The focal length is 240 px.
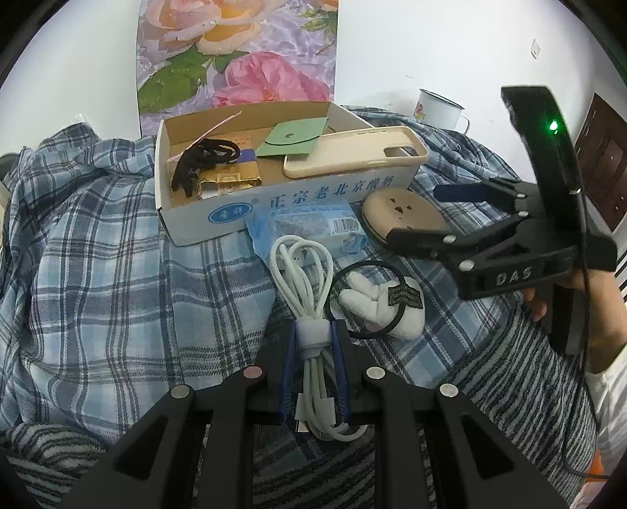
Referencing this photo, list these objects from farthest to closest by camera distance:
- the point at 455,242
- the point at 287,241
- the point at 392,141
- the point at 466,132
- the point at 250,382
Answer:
the point at 466,132 > the point at 392,141 > the point at 287,241 > the point at 455,242 > the point at 250,382

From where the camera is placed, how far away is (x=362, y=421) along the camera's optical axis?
66mm

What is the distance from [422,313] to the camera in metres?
0.122

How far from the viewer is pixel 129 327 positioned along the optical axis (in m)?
0.117

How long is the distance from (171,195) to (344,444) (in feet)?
0.745

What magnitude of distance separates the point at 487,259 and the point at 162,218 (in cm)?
18.5

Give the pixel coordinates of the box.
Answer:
(282, 204)

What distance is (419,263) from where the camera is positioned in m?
0.182

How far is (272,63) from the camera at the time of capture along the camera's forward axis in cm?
24.7

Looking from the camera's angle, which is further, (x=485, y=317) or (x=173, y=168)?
(x=173, y=168)

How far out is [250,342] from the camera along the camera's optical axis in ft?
0.378

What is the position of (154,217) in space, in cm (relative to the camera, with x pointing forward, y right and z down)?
(17.7, -14.1, -4.1)

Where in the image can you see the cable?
(313, 344)

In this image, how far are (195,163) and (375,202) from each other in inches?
6.24

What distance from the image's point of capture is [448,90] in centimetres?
44.6

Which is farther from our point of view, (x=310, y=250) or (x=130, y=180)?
(x=130, y=180)

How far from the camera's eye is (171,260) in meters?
0.139

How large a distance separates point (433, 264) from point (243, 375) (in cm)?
16.9

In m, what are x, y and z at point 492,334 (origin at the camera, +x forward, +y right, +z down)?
(0.146, 0.142, 0.056)
